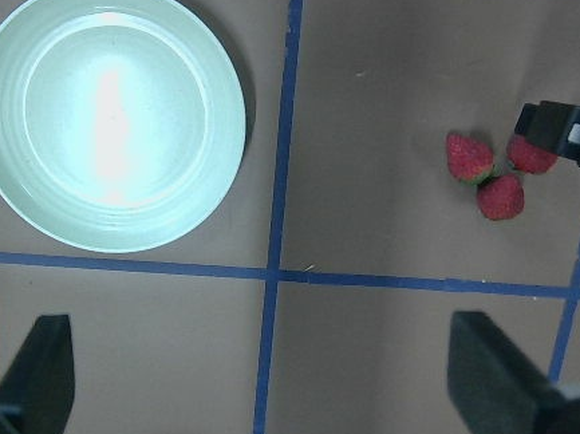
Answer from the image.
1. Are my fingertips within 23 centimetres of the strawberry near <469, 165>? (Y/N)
N.
